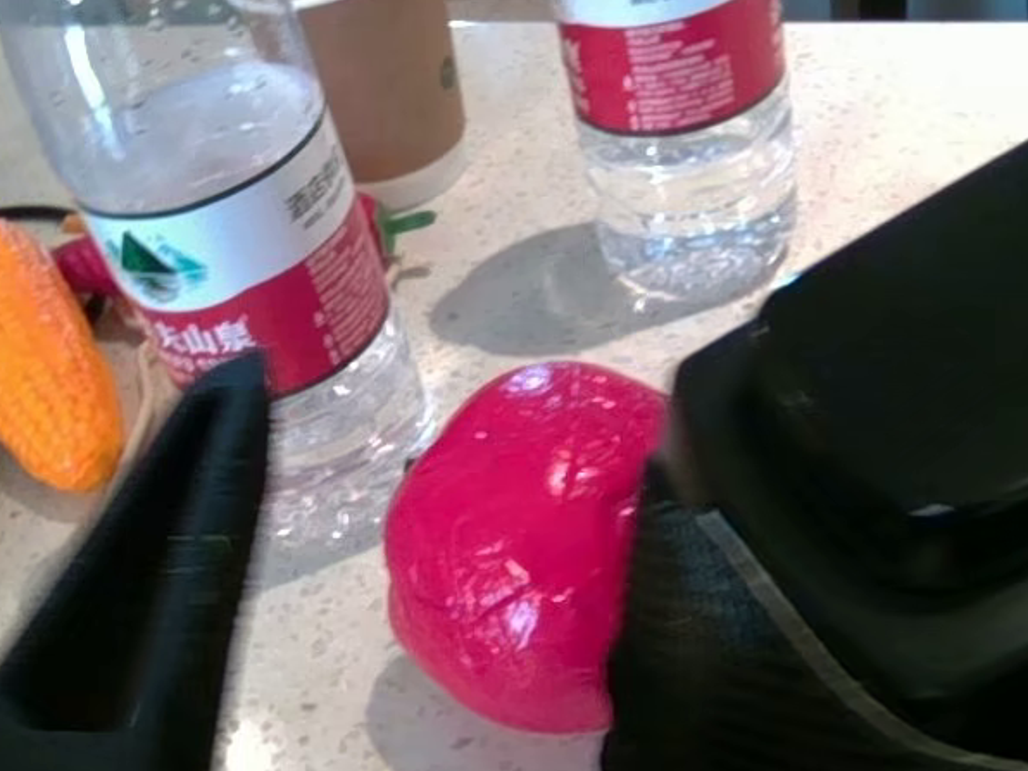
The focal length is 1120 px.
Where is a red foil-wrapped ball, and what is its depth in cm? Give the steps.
Position in the image: (523, 545)
Edges: (479, 714), (545, 362)
Apparent size = √((545 − 479)² + (714 − 362)²) = 358 px
True size ≈ 7.7 cm
Depth = focal length × true size / apparent size = 1120 × 7.7 / 358 = 24.1 cm
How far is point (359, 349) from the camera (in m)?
0.282
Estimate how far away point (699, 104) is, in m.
0.309
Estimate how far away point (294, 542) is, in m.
0.322
